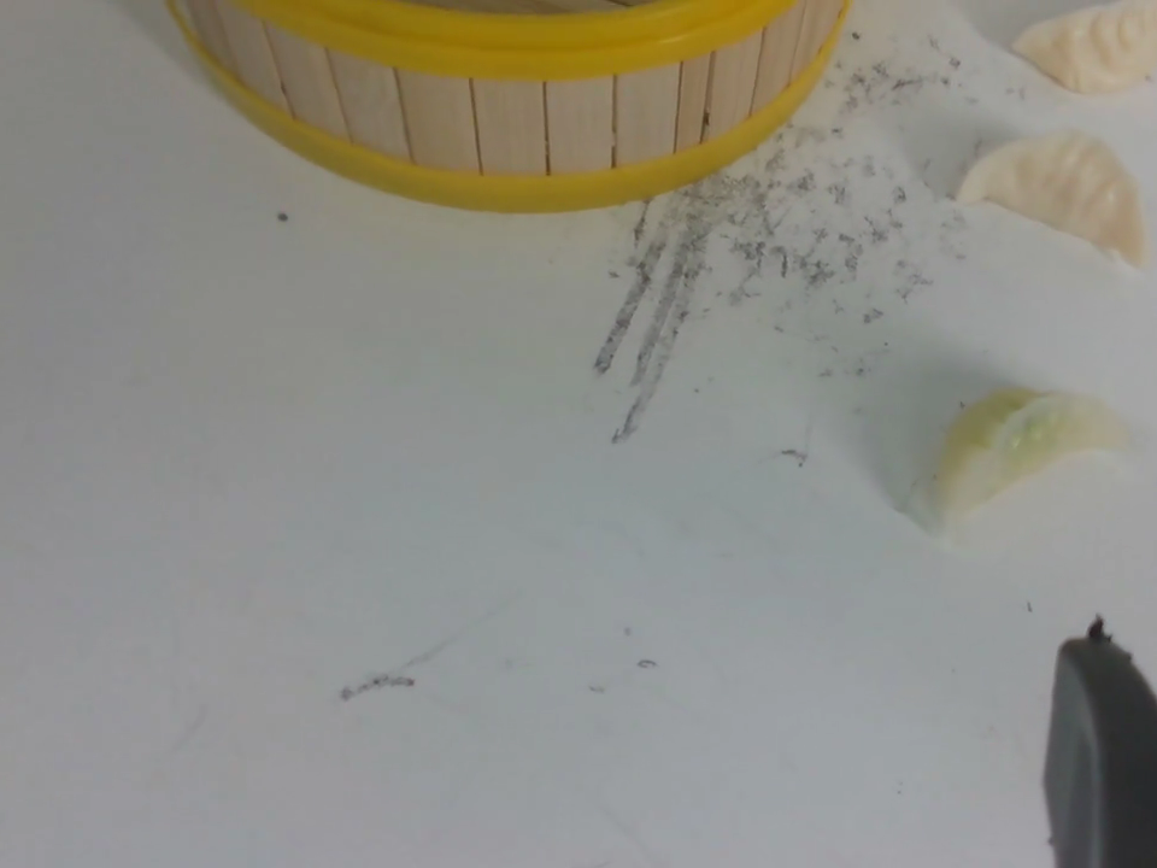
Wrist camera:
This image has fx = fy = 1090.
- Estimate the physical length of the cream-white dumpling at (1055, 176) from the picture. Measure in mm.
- 52 mm
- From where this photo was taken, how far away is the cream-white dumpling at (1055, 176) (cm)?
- 33.9 cm
